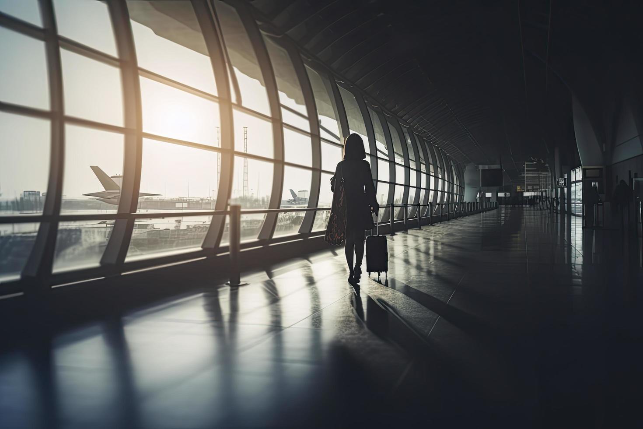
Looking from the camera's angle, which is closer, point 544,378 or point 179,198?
point 544,378

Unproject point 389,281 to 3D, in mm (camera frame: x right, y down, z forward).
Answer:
(905, 882, 6676)

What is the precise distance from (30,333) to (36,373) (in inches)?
47.9

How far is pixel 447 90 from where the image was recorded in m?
22.6

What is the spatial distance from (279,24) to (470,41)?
26.6ft

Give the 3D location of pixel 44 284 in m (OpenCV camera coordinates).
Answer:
(-2.67, 0.68, 4.88)

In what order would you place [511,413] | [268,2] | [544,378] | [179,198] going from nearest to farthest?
[511,413]
[544,378]
[268,2]
[179,198]

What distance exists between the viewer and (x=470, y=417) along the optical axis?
229 cm

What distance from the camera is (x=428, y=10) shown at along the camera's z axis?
13.1 meters

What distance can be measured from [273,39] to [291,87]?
6.91 metres

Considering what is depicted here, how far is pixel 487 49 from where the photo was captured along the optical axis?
17828mm

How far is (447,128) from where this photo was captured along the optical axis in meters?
32.4

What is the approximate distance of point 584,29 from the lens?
15.6m

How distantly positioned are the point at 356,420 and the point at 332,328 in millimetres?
1792

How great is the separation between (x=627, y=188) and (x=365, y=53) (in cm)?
997

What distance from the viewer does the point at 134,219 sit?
5.97m

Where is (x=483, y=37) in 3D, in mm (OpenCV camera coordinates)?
(5286, -5771, 16469)

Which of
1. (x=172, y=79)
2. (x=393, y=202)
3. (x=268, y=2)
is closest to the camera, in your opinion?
(x=172, y=79)

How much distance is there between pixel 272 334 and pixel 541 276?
4.47 m

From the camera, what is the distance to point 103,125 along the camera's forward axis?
6176mm

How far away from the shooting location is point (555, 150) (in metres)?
44.8

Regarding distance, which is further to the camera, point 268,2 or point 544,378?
point 268,2

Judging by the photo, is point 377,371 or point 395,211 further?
point 395,211
